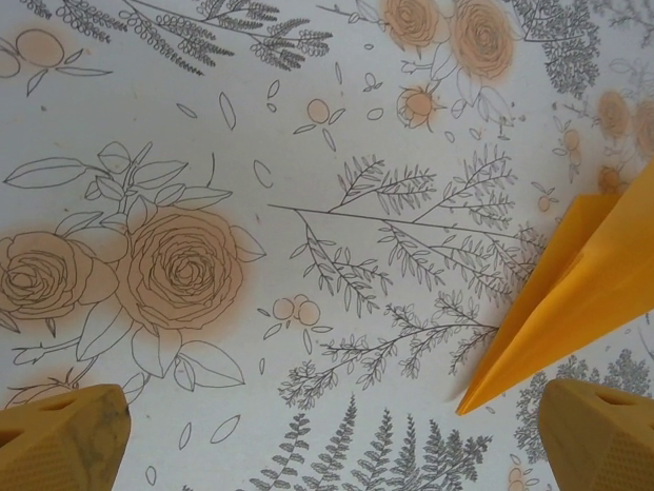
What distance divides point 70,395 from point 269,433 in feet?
0.27

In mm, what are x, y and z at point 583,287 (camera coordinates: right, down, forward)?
(128, 21, 205)

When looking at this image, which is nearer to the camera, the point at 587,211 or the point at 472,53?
the point at 472,53

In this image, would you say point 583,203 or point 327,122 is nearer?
point 327,122

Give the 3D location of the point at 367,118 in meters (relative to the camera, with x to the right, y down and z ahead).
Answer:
(0.016, -0.052, 0.170)

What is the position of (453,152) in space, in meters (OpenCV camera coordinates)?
(0.058, -0.043, 0.190)

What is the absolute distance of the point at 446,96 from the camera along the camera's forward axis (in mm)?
188

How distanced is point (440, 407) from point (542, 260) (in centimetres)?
9.3

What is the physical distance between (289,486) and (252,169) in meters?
0.12

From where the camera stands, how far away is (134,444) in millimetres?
131

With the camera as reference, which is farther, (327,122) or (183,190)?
(327,122)

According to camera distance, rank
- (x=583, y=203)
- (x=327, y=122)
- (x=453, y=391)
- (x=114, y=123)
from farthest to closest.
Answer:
(x=583, y=203), (x=453, y=391), (x=327, y=122), (x=114, y=123)

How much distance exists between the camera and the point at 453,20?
190 millimetres

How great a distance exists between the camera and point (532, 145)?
0.698 feet

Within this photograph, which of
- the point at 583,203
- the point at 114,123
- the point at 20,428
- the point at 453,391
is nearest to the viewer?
the point at 20,428

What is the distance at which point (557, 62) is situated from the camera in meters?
0.22

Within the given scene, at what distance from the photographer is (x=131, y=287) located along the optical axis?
131mm

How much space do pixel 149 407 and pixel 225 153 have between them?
89 millimetres

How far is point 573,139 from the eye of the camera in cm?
22.7

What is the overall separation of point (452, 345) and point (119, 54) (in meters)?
0.17

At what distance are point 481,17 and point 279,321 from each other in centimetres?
17.1

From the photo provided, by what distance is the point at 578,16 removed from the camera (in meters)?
0.23

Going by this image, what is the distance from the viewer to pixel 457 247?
191 mm
